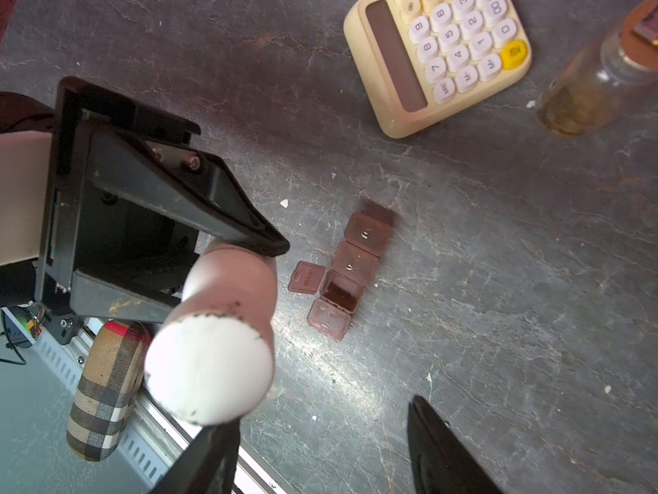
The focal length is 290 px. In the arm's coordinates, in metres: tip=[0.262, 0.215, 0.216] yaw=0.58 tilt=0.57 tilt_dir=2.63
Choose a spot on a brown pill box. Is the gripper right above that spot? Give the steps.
Brown pill box: at (351, 273)
Going straight down, the gripper lands at: (374, 312)
Gap right in the image: about -0.019 m
Gap up in the image: about 0.037 m
Image right, in the arm's axes = (cos(yaw), sin(yaw)) = (cos(0.58), sin(0.58)) = (0.836, 0.548)
Image up, in the arm's axes = (-sin(yaw), cos(yaw)) = (-0.548, 0.836)
Move = gap right * image right + gap up * image up = -0.019 * (0.836, 0.548) + 0.037 * (-0.548, 0.836) = (-0.036, 0.021) m
Target = tip + move = (0.262, 0.215) + (-0.036, 0.021) = (0.226, 0.236) m
Distance to move = sqrt((-0.036)^2 + 0.021^2) = 0.042 m
Lined up (within 0.02 m)? 0.042 >= 0.02, so no
